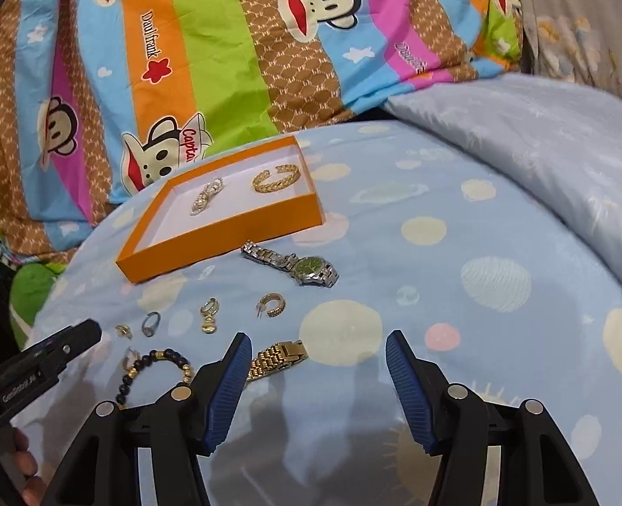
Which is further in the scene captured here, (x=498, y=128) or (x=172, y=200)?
(x=172, y=200)

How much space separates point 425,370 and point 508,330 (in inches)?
3.22

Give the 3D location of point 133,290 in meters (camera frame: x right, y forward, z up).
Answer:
(-0.182, 0.241, -0.035)

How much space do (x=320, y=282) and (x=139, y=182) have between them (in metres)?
0.504

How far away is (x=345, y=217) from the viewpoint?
238 mm

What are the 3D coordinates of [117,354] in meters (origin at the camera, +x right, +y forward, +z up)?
(-0.163, 0.180, -0.082)

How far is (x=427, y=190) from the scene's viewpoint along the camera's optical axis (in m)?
0.241

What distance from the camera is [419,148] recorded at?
32.2 cm

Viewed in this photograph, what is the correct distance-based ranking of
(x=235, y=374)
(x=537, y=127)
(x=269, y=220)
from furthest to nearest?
(x=537, y=127) → (x=269, y=220) → (x=235, y=374)

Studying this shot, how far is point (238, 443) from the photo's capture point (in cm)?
11.4

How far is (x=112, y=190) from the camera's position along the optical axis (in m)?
0.496

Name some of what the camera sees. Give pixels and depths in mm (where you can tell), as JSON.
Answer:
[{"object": "pearl bracelet", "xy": [207, 197]}, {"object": "gold watch", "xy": [275, 358], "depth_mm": 142}, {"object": "striped monkey-print quilt", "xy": [228, 58], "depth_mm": 457}, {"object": "orange tray", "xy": [224, 246], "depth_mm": 235}, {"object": "gold bangle", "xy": [276, 179]}, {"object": "pale blue pillow", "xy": [542, 148], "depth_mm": 201}]

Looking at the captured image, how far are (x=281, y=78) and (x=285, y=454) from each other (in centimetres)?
59.0

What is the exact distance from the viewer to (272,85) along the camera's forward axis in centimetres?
48.0

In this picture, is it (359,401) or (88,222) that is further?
(88,222)

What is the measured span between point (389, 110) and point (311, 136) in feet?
0.510

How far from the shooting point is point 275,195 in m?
0.307

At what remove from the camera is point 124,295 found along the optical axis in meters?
0.239
